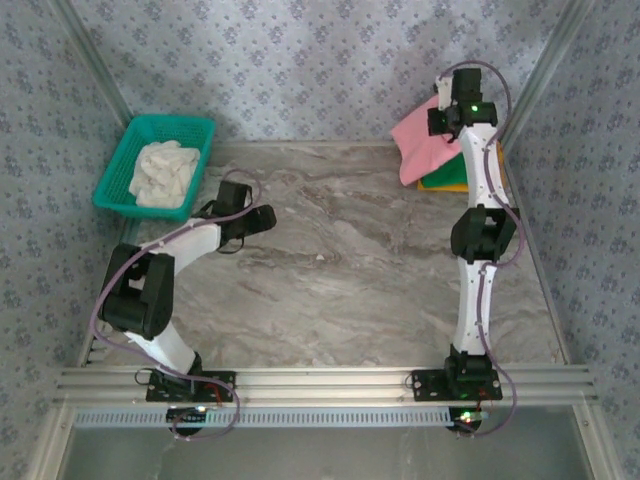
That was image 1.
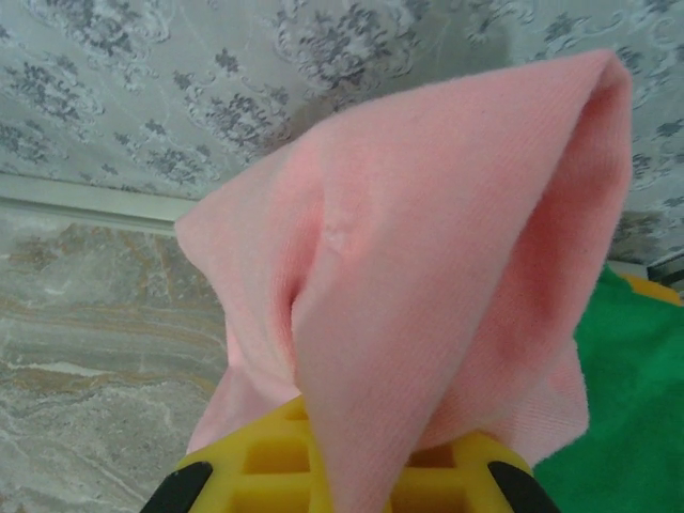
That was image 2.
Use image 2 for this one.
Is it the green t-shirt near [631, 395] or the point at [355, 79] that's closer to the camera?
the point at [355, 79]
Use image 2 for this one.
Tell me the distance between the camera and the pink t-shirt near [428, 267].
6.5 centimetres
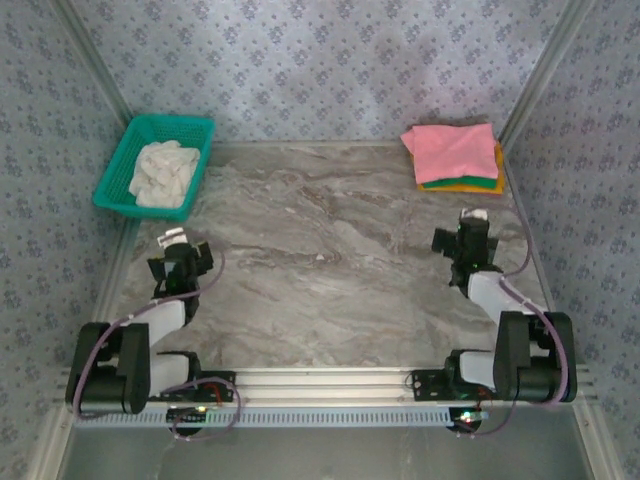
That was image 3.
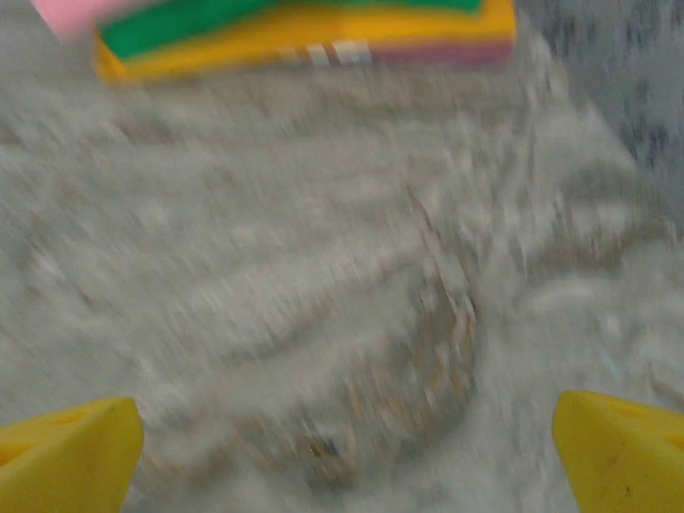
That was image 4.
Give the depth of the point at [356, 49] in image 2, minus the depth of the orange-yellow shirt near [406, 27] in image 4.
-4.3 centimetres
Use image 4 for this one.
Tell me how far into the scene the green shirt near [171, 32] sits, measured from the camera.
21.2 centimetres
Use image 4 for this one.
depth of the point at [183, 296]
18.2 centimetres
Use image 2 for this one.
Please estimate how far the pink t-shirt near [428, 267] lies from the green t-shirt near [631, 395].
25.4 centimetres
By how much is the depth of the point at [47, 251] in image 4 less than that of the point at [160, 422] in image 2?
9.3 centimetres
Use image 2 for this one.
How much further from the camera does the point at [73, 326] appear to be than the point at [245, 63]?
9.0 centimetres
